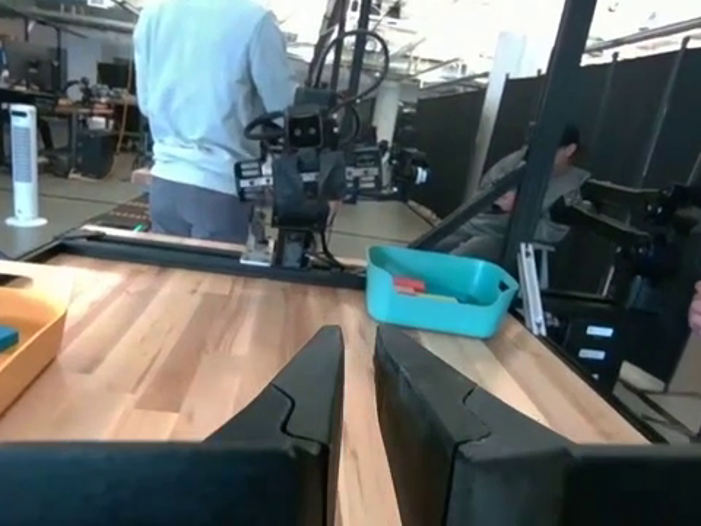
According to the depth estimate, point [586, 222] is 35 inches from the camera.
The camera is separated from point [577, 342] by 33 inches.
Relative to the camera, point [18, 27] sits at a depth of 166 inches.
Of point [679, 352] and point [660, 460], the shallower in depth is point [660, 460].
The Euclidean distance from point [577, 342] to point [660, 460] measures 35 inches.
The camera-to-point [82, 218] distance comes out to 141 inches.
